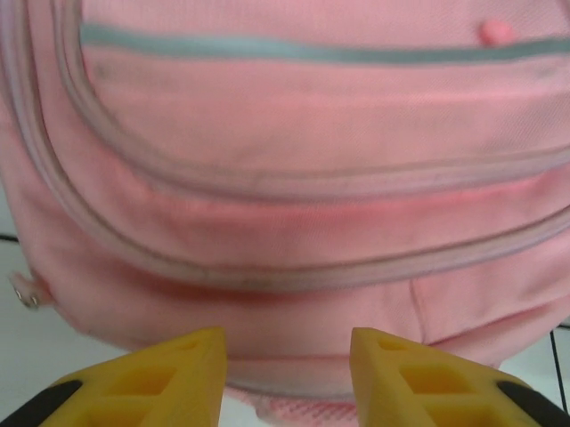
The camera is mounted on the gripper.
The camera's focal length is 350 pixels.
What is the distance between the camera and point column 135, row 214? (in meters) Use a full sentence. Along the camera's viewing axis, point column 135, row 214 is 0.121 m out.
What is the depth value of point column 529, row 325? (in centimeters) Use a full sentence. Measured from the camera, point column 529, row 325 is 14.2 cm away.
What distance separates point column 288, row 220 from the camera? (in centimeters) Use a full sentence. Relative to the camera, point column 288, row 220 sits at a depth of 12.8 cm.
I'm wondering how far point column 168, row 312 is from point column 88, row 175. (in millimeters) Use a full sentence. The actual distance between point column 88, row 175 and point column 168, row 312 is close to 54 mm.
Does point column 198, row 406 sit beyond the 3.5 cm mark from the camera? Yes
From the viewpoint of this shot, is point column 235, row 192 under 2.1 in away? No
